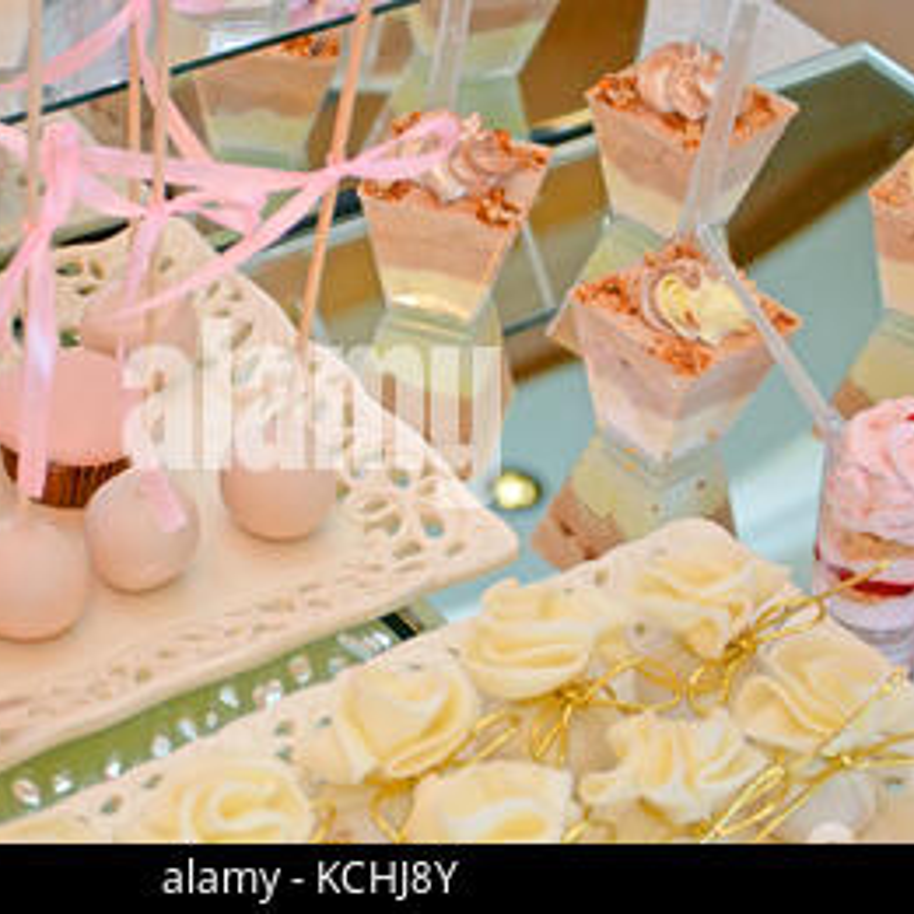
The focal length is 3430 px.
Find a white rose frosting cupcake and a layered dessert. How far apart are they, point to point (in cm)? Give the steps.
White rose frosting cupcake: pixel (393, 723), depth ~ 94.1 cm
Layered dessert: pixel (894, 520), depth ~ 102.6 cm
Offset in the image plane ~ 16.1 cm
Depth offset = 102.6 - 94.1 = 8.5 cm
Straight-line distance = sqrt(offset in the image plane**2 + depth offset**2) = sqrt(16.1**2 + 8.5**2) = 18.2 cm
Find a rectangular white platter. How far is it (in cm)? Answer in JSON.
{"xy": [306, 709], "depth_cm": 97.7}
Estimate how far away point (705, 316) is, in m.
1.097
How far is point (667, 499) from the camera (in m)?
1.094
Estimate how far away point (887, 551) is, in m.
1.039
